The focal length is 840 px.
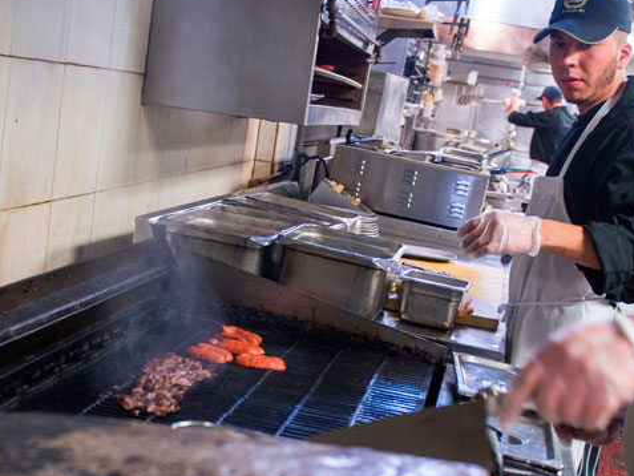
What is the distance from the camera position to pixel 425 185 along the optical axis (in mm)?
6158

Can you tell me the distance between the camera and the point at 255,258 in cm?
294

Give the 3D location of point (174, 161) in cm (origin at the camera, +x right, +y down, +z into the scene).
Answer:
(-62, -33, 370)

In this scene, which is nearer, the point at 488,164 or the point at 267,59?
the point at 267,59

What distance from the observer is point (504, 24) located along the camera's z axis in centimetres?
1026

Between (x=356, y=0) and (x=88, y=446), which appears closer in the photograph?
(x=88, y=446)

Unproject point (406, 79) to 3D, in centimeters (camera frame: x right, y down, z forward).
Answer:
(91, -160, 863)

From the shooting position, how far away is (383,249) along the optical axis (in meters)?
3.26

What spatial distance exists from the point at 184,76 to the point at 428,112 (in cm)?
951

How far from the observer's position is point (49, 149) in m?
2.60

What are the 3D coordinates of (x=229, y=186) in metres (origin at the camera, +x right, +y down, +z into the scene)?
(-0.48, -0.28, 4.71)

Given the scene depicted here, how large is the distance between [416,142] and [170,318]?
9376 mm

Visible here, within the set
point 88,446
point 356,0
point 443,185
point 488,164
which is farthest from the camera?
point 488,164

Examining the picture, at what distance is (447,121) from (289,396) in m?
13.9

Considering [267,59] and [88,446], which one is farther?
[267,59]

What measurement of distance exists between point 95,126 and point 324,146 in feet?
13.7

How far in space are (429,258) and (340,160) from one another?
2309 millimetres

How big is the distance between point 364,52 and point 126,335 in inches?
119

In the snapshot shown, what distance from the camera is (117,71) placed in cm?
298

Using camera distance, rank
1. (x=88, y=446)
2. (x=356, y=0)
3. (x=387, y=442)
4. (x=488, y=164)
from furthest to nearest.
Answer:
(x=488, y=164)
(x=356, y=0)
(x=387, y=442)
(x=88, y=446)

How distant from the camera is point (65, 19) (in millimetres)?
2573

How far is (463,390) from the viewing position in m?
2.23

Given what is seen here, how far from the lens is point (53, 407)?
1.87m
